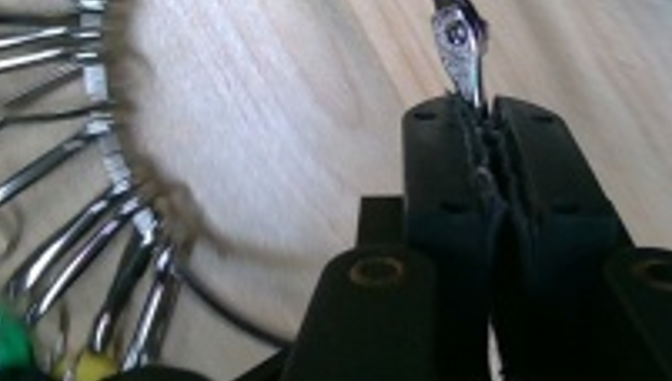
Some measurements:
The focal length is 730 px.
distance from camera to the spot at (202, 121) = 15.6 cm
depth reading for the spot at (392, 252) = 7.9 cm
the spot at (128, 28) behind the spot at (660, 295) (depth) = 8.5 cm
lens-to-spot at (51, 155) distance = 16.1 cm
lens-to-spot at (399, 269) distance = 7.6 cm
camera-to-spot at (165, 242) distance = 16.5 cm
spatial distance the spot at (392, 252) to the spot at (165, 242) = 9.6 cm
